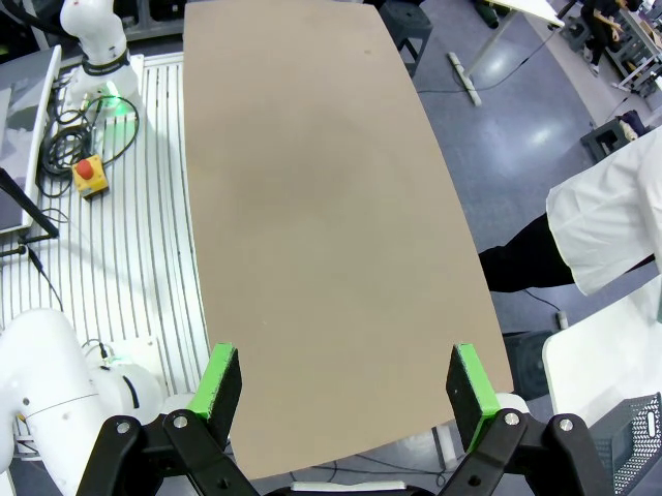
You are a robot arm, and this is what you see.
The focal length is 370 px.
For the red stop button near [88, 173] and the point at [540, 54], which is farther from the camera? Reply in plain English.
Ranking the red stop button near [88, 173] and the point at [540, 54] by depth, the farther comes out as the point at [540, 54].
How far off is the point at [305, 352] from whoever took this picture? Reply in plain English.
The depth of the point at [305, 352] is 65.4 centimetres.
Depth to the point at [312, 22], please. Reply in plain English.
Seen from the camera, the point at [312, 22] lies at a depth of 92.9 centimetres.
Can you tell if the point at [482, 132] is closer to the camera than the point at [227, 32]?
no
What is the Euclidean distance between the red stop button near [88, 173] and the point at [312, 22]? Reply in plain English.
The vector from the red stop button near [88, 173] to the point at [312, 22] has a length of 73.0 centimetres.
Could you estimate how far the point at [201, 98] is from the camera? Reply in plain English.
The point at [201, 98] appears at a camera distance of 76.4 centimetres.
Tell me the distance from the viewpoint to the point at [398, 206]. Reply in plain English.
The z-distance from the camera to the point at [398, 206] is 79.9 centimetres.
